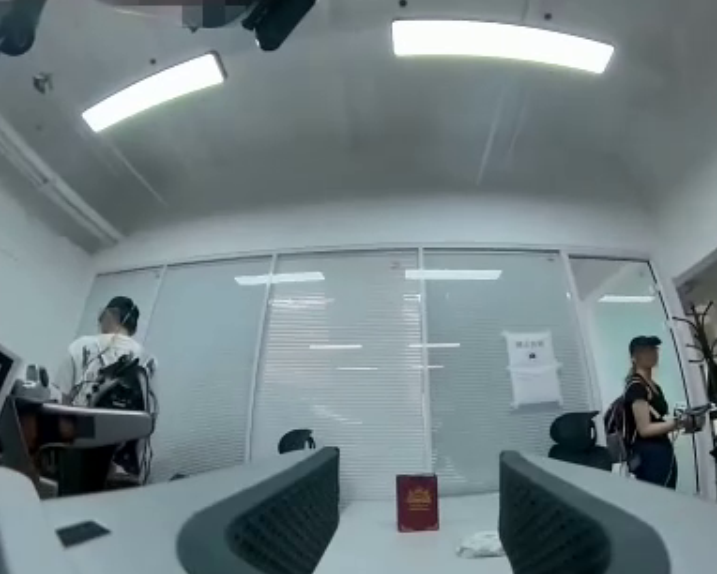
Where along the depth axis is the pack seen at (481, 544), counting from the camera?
The depth is 0.60 metres.
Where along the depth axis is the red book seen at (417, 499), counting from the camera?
The depth is 0.90 metres.
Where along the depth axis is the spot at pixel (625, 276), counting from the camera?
The depth is 1.67 metres.
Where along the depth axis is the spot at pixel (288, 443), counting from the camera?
The depth is 1.39 metres.
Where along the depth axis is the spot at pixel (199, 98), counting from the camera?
The depth is 2.37 metres.
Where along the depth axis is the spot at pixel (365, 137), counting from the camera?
The depth is 2.58 metres.
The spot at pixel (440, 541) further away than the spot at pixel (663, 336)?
no
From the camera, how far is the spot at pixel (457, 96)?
Roughly 2.11 metres.
